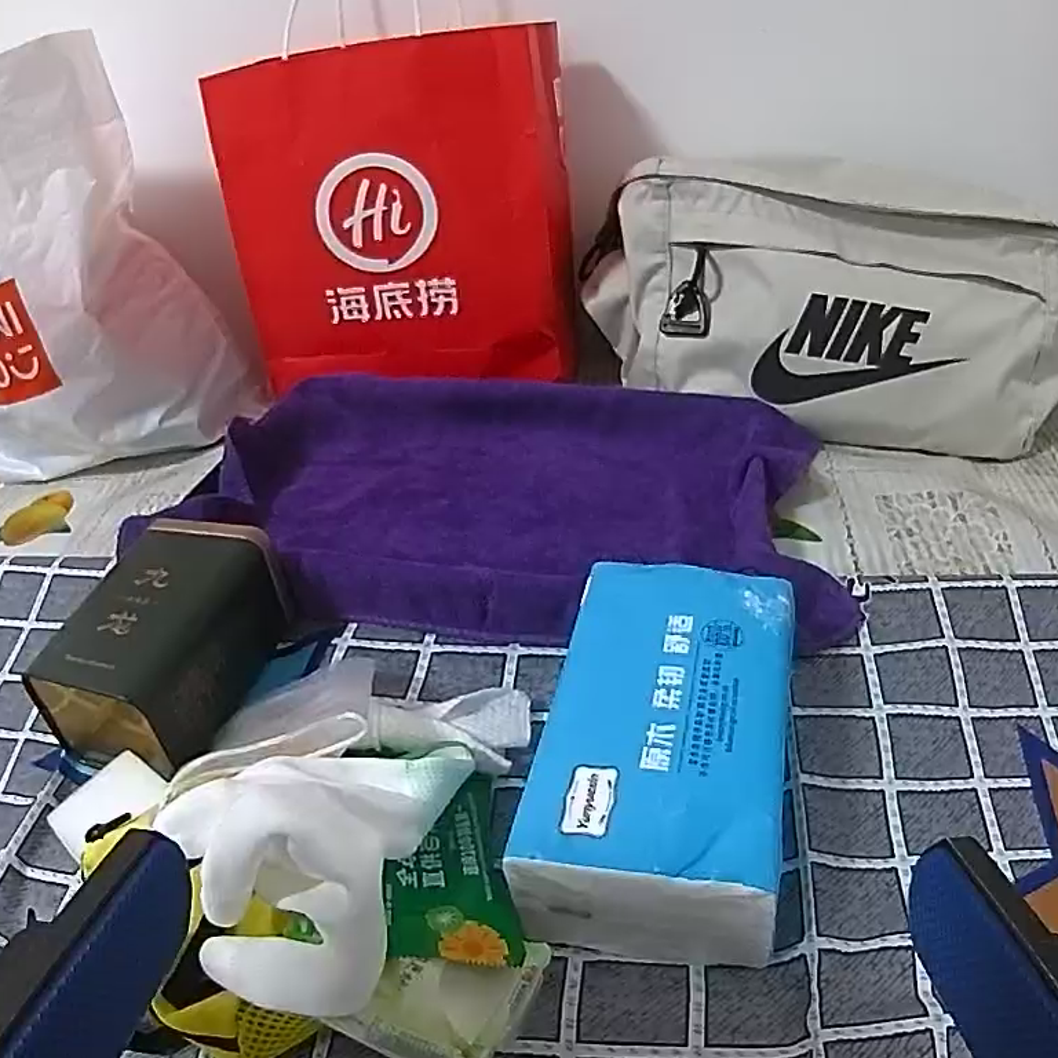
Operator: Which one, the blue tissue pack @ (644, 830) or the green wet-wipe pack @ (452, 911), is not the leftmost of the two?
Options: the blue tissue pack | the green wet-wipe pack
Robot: the blue tissue pack
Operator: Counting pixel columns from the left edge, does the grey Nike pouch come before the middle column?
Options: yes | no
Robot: no
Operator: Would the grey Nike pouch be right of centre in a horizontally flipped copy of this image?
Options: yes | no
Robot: no
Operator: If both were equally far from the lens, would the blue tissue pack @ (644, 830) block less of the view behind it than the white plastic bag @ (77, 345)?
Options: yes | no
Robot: yes
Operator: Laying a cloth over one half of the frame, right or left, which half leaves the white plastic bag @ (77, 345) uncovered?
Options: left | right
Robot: right
